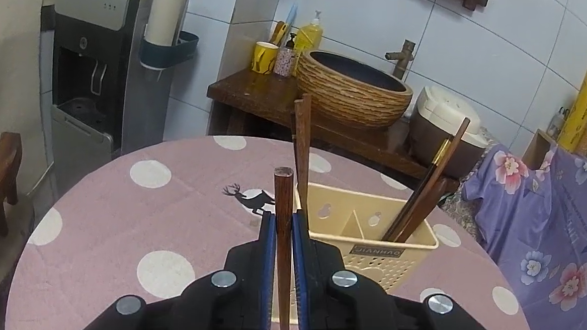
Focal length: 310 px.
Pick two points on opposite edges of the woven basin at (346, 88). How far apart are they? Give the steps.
Physical size ≈ 34.2 cm
Edge pixels: (297, 68), (403, 113)
Apparent size = √((403 − 297)² + (113 − 68)²) = 115 px
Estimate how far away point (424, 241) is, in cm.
27.7
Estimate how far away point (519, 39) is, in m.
0.95
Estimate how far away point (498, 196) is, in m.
0.72
